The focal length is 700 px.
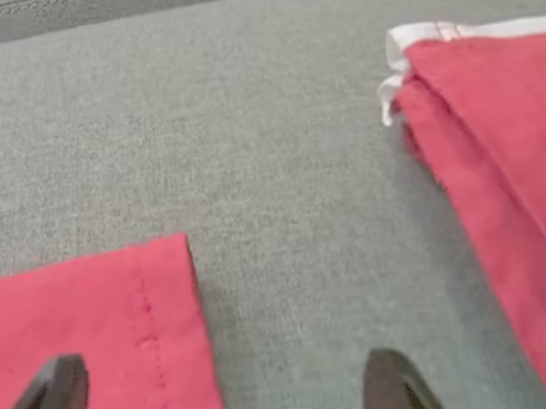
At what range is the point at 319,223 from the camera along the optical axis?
0.645ft

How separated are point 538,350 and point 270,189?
96mm

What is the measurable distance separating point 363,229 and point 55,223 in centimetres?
8.9

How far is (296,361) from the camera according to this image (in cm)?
16.1

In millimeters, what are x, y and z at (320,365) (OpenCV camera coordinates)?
(11, 38, 160)

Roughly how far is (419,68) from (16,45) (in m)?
0.213

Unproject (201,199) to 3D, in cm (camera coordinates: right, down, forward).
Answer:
(-2.2, -0.1, 20.9)

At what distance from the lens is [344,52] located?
27.4cm

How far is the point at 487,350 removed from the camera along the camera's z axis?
0.161m

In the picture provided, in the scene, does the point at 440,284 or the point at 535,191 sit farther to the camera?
the point at 440,284

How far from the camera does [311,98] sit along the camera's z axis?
0.248 metres

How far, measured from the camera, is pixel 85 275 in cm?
16.9

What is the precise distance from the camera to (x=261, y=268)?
0.185 m

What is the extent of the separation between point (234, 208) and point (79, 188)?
0.051 m

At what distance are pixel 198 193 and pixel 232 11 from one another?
14.1 cm

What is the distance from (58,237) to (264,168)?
65 millimetres

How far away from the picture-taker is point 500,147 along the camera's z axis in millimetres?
150

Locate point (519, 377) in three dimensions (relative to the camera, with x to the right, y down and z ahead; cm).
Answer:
(5.5, 3.9, 15.5)

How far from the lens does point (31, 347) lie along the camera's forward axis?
0.155 meters
